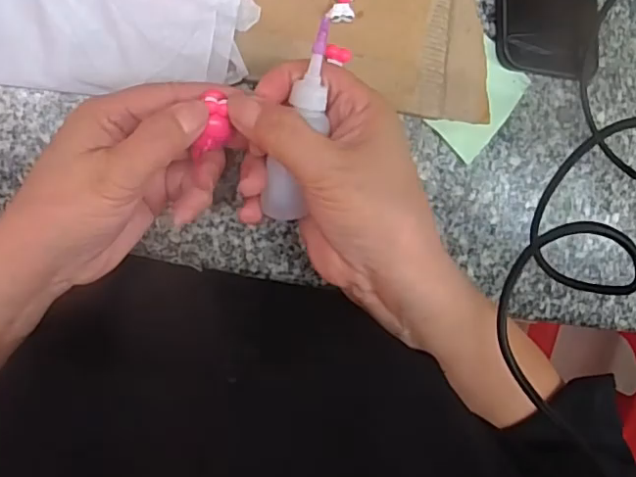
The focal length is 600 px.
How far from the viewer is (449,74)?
338mm

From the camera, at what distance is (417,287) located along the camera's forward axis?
10.55 inches

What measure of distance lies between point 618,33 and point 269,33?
25.1cm

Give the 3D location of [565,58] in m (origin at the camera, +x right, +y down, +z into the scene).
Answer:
(0.164, -0.109, 0.352)

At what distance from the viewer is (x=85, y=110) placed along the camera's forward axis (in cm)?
24.8

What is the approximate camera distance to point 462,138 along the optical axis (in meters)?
0.349

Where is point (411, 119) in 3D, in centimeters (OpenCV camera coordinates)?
(5.6, -6.7, 34.1)

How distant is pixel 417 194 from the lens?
0.881 ft

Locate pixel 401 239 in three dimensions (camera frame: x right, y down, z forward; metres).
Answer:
(0.036, 0.001, 0.258)

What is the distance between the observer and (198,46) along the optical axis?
285 mm

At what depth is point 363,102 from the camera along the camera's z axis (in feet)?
0.896

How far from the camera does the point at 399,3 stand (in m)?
0.319

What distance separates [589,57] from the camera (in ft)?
1.151
